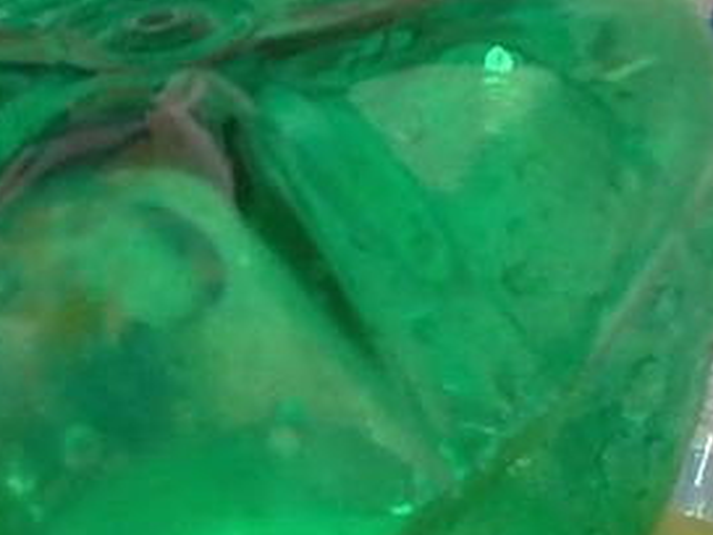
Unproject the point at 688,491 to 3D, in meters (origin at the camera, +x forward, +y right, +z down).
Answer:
(0.435, 0.133, 0.089)

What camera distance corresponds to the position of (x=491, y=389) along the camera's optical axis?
5.8 cm

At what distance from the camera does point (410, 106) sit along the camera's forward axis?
5.9cm

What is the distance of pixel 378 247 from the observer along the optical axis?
0.056 m

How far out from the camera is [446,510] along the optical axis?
2.21 inches

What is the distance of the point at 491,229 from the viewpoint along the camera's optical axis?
0.196 ft

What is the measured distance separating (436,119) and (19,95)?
23 millimetres

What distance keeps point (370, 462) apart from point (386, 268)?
0.033 ft

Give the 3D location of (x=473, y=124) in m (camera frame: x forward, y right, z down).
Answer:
(0.060, 0.007, -0.008)

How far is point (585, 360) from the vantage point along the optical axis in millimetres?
62

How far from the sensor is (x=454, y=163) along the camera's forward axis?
59 mm

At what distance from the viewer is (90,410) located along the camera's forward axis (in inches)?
1.92

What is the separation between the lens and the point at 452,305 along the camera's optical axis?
58 mm

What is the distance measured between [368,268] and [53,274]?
0.016 meters

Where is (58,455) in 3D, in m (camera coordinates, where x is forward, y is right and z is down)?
(0.049, -0.014, 0.009)
